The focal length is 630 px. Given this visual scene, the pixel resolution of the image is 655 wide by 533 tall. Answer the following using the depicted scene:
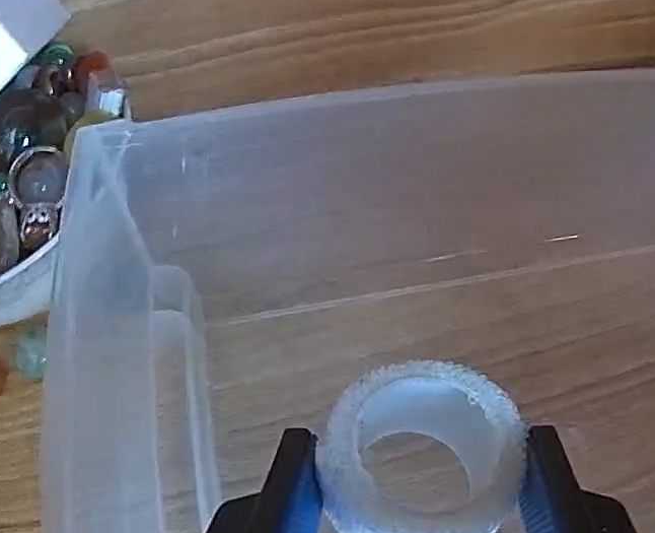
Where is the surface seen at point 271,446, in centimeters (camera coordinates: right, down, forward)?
(-1.7, 5.2, 17.8)

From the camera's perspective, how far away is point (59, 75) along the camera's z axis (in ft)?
0.644

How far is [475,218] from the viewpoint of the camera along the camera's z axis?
19.9 cm

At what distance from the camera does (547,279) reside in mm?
205

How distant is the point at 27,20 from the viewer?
0.160 m

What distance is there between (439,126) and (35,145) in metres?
0.122

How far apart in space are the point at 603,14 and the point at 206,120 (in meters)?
0.210

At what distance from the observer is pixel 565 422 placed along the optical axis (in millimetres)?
173

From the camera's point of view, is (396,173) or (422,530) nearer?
(422,530)

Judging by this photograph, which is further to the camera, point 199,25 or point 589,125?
point 199,25

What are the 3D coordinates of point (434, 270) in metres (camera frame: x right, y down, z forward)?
(0.036, 0.001, 0.207)

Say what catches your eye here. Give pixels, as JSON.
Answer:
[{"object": "clear plastic bin", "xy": [99, 283]}]

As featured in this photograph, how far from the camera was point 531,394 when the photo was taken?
0.591ft

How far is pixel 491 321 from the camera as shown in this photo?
0.645 feet

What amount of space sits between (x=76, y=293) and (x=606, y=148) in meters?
0.159

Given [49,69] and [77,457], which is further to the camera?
[49,69]

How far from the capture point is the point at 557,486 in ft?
0.297

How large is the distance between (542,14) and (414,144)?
0.456 feet
